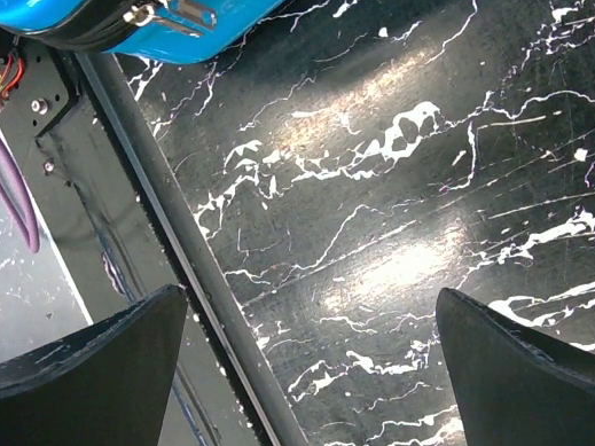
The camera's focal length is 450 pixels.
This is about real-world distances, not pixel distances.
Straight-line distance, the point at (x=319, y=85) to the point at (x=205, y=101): 9.5 centimetres.
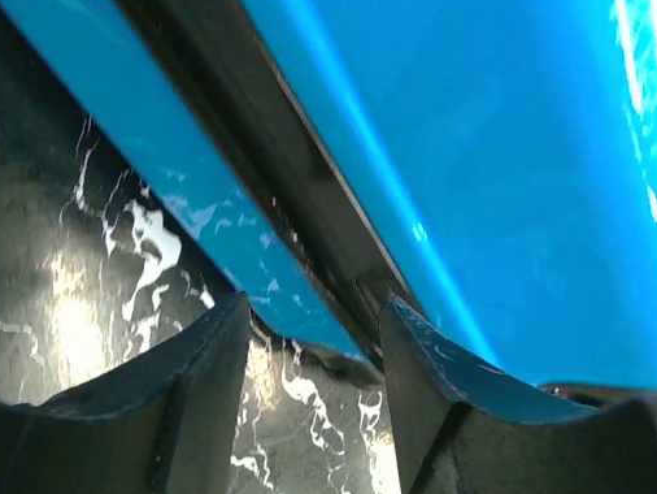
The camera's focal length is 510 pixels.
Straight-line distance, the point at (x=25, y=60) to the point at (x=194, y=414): 20.8 centimetres.
